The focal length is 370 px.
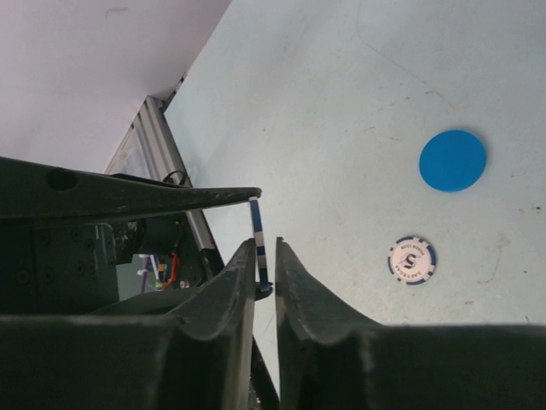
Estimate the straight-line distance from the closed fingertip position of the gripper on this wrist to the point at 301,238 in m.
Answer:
0.248

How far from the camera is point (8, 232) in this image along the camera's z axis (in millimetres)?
128

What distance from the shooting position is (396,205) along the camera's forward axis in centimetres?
32.4

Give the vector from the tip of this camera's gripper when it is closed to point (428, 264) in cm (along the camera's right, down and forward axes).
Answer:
(12.8, 3.0, 14.5)

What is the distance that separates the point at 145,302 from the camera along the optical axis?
0.153 metres

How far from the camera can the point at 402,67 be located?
1.113 ft

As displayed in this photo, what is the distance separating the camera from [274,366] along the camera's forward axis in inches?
15.55

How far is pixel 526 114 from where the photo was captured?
264 millimetres

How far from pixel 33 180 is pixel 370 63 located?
330 millimetres

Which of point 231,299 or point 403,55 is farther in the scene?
point 403,55

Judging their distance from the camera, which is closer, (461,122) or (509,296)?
(509,296)

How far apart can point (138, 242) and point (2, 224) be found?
15.96 inches

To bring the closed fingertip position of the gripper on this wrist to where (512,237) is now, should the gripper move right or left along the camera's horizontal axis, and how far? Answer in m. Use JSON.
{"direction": "right", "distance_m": 0.172}

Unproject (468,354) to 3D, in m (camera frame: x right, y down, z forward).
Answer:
(0.017, 0.013, 0.033)

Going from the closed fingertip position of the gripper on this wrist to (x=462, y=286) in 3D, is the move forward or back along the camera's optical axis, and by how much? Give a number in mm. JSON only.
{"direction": "forward", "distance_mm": 128}

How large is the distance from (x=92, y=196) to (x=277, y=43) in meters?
0.403

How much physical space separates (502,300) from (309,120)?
25.2cm

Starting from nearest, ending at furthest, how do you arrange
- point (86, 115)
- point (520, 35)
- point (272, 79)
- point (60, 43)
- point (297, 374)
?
point (297, 374)
point (520, 35)
point (272, 79)
point (60, 43)
point (86, 115)

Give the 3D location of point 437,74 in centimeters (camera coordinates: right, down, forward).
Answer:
(14.0, -11.1, 31.5)

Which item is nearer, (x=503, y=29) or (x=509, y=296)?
(x=509, y=296)

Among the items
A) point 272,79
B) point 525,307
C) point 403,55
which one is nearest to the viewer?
point 525,307

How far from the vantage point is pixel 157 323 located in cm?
3.6

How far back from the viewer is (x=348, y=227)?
35.6 cm

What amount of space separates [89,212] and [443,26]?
32.4 cm

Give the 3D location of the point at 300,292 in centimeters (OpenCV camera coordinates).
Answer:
(0.7, 2.2, 9.1)

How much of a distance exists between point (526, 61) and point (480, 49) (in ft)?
0.120

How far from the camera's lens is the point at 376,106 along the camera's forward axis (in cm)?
35.3
